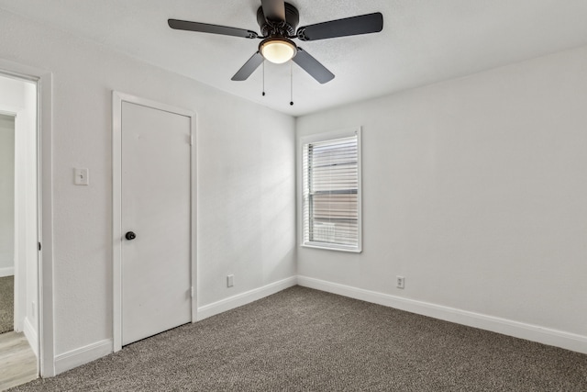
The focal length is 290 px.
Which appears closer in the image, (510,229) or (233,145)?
(510,229)

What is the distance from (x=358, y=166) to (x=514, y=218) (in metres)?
1.68

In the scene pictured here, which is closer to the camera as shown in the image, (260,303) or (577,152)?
(577,152)

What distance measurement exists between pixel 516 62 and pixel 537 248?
1.68 metres

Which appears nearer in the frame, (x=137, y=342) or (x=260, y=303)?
(x=137, y=342)

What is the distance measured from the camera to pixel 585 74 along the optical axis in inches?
93.4

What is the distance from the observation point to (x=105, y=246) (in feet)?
7.82

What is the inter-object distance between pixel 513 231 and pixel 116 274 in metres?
3.52

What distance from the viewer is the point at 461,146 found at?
9.66 ft

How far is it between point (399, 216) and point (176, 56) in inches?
110

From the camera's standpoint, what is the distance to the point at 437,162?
3104 mm

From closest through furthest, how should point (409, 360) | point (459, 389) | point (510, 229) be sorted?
point (459, 389) → point (409, 360) → point (510, 229)

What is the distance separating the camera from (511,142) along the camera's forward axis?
8.80 feet

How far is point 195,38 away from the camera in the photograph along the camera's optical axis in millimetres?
2258

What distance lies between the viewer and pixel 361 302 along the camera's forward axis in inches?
140

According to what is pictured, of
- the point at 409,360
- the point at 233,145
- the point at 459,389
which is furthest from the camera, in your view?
the point at 233,145

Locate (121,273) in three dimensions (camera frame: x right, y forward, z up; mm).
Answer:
(-1457, 2461, -653)

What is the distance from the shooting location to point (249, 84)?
10.2 ft

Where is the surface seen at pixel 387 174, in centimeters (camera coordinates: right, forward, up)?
(112, 345, 25)

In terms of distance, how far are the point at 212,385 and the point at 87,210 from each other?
161cm

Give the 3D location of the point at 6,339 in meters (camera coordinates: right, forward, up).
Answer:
(-2.62, 2.66, -1.31)

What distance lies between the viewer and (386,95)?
135 inches

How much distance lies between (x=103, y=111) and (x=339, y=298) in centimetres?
321
